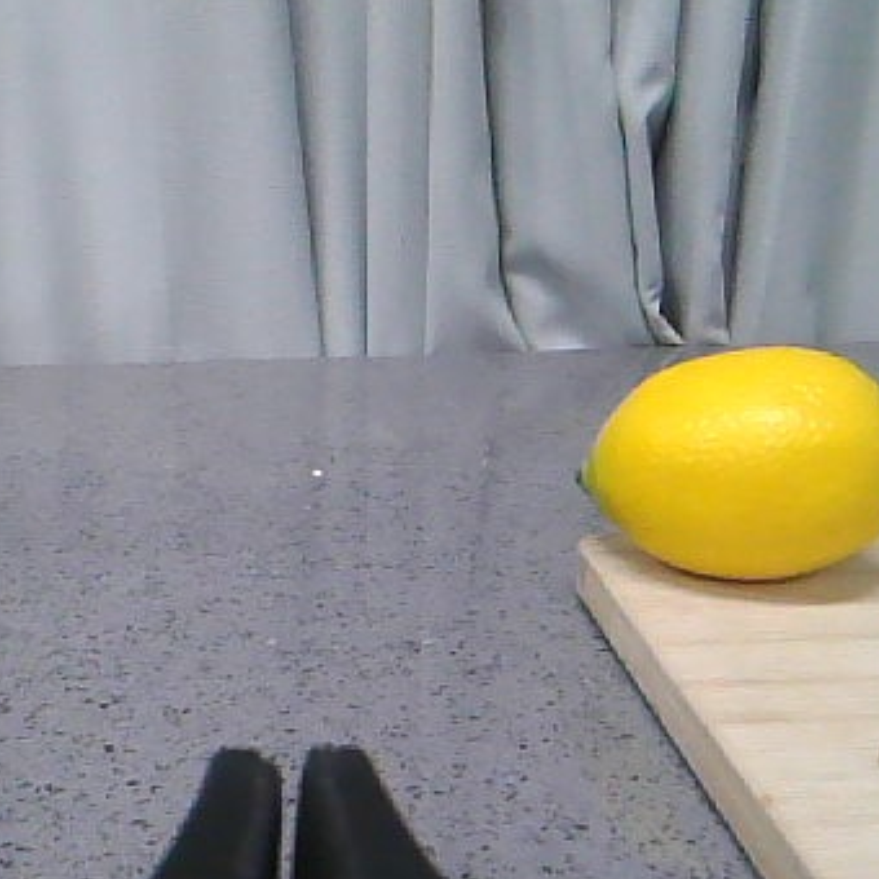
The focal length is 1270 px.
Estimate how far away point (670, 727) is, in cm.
32.3
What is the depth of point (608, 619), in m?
0.37
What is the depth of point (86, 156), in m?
0.69
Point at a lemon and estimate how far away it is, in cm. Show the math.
Position in the image: (751, 464)
Edges: (661, 557), (853, 365)
Apparent span = sqrt((853 - 661)^2 + (557 - 365)^2) = 272 px
Physical span ≈ 7.4 cm
Depth = focal length * physical span / apparent span = 1270 * 7.4 / 272 = 34.6 cm
